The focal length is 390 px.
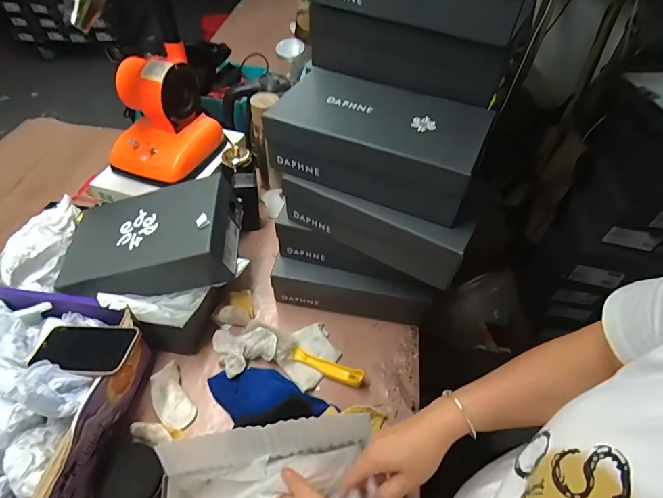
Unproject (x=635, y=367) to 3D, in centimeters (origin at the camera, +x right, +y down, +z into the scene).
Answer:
(20.8, 8.1, 26.9)

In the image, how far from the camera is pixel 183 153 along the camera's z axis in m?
0.942

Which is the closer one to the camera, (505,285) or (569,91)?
(569,91)

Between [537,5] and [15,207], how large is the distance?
1293 millimetres

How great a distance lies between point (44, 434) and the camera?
506 millimetres

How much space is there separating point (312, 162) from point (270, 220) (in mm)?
385

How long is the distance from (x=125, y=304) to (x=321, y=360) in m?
0.335

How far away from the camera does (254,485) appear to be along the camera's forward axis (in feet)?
1.673

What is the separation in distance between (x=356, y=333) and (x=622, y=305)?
47.5cm

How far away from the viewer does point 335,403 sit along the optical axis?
66.7 centimetres

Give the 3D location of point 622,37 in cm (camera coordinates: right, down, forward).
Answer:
(62.5, -45.5, 84.8)

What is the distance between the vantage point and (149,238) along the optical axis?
2.208 feet

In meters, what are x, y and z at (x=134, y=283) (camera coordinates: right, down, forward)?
(-0.338, 0.059, 0.678)

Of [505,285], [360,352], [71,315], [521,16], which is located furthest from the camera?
[505,285]

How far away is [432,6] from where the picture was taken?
519mm

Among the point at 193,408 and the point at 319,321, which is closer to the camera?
the point at 193,408

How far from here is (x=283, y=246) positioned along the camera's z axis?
73.1 cm

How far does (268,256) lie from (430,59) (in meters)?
0.507

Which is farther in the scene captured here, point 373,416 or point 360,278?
point 360,278

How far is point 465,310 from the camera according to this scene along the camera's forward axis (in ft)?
3.895

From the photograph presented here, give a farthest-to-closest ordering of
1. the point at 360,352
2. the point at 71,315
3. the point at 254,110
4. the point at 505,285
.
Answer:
1. the point at 505,285
2. the point at 254,110
3. the point at 360,352
4. the point at 71,315

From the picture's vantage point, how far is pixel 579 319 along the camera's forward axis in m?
1.037

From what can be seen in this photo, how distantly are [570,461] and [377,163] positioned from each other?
0.376 metres
